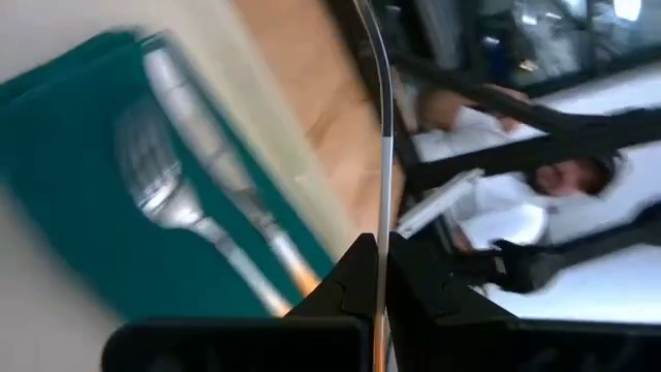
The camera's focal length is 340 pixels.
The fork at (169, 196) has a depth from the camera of 6.4 inches.
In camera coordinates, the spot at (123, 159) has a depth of 5.7 inches.
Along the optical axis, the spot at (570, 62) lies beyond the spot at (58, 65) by 105.5 inches.
